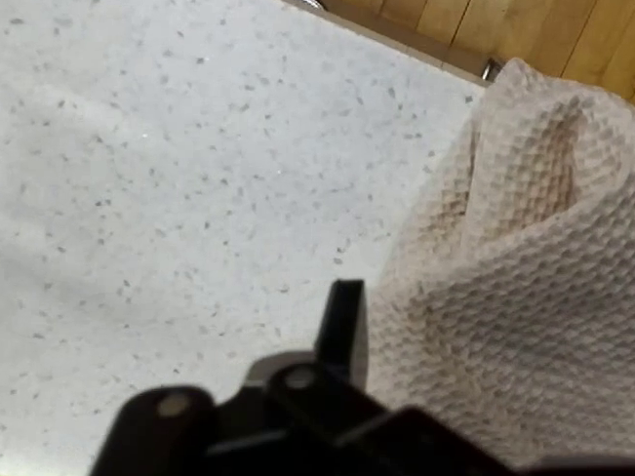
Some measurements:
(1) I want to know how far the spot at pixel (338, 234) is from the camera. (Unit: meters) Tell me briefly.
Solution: Depth: 0.263 metres.
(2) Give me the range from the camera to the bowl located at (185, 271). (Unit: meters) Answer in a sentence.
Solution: I don't see any bowl in this image.
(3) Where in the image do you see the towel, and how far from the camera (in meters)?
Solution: (555, 339), 0.232 metres
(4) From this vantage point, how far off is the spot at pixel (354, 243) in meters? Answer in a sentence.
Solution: I'd estimate 0.264 metres.
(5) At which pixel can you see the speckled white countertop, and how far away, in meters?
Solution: (184, 173), 0.264 metres
